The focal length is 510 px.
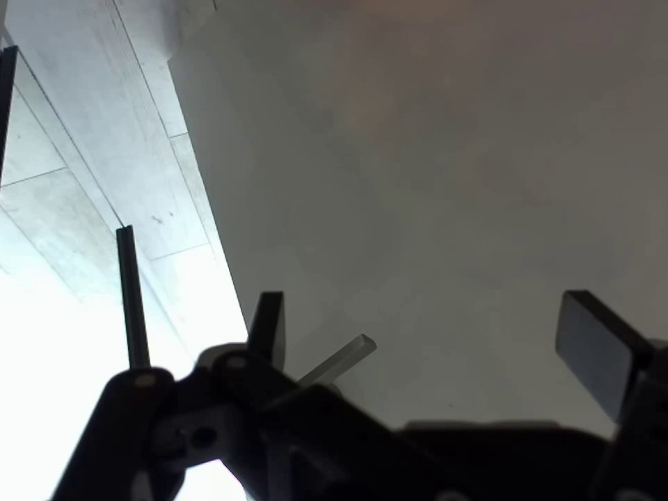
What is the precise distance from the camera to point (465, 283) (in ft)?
1.460

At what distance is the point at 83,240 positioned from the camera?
59.72 inches

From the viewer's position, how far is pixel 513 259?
421 millimetres

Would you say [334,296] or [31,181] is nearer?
[334,296]

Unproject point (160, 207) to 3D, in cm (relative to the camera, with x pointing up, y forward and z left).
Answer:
(13.0, 154.7, 52.9)

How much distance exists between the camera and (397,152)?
515mm

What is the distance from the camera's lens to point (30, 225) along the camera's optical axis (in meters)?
1.419

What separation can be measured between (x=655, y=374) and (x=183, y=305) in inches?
74.55

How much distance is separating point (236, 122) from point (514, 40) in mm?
432

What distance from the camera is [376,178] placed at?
20.87 inches

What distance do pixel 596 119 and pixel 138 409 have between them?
0.398m

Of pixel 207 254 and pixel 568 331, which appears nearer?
pixel 568 331

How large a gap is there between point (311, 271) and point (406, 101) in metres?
0.208

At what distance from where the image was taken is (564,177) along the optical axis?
401 millimetres

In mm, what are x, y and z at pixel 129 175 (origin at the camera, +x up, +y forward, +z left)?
(211, 1432, 576)

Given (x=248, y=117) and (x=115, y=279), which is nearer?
(x=248, y=117)

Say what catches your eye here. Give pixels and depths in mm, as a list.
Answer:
- handle (340, 359): 441 mm

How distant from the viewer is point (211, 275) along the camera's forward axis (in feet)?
5.998
